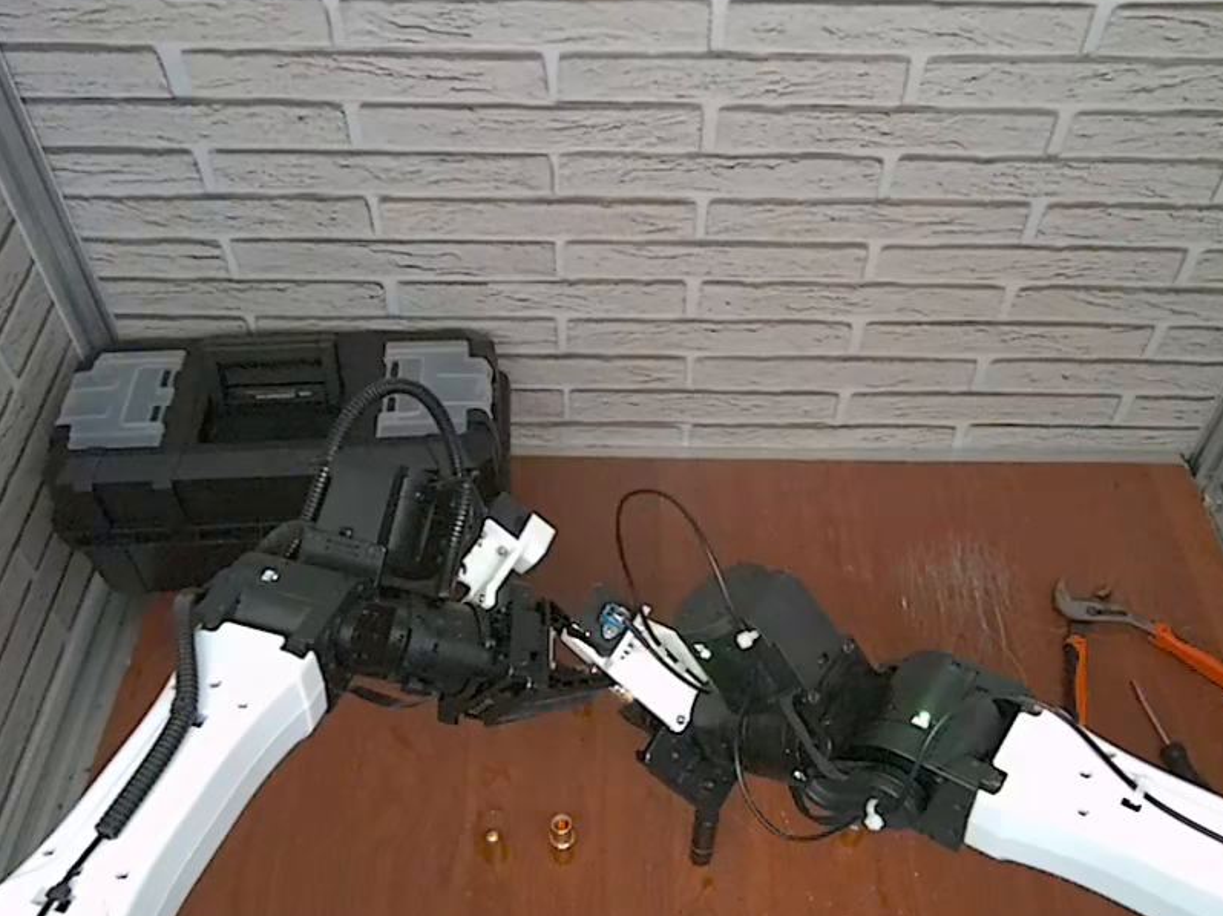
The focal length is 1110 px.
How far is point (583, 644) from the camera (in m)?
0.64
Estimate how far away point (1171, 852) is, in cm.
46.6
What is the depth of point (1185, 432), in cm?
124.8
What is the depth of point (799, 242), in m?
1.07
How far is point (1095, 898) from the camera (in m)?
0.50
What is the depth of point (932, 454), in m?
1.26
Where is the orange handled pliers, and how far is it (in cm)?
(1075, 613), 108.9 cm
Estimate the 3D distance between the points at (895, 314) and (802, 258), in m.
0.12
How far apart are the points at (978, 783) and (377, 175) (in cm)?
79.5
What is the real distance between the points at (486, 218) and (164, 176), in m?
0.29
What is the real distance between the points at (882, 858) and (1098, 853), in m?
0.48
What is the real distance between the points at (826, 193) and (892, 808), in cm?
69.8
